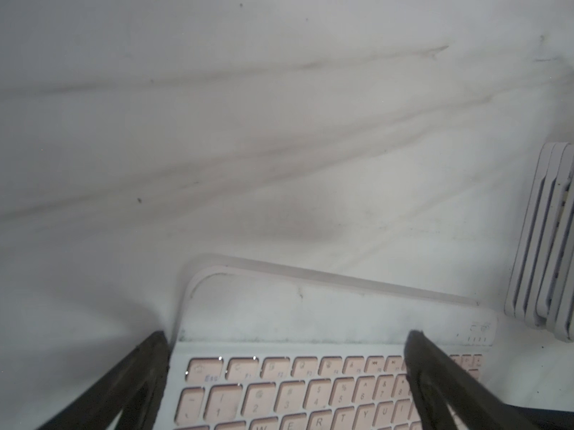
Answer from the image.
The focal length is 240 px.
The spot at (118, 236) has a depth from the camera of 3 inches.
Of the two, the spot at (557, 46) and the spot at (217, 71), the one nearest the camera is the spot at (217, 71).
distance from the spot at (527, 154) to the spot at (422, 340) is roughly 8 inches
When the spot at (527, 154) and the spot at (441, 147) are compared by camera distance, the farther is the spot at (527, 154).
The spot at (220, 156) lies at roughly 4 inches from the camera.
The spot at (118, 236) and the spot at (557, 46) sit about 13 inches from each other.
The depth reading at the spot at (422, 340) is 3 inches.
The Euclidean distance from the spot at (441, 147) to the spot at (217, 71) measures 5 inches.
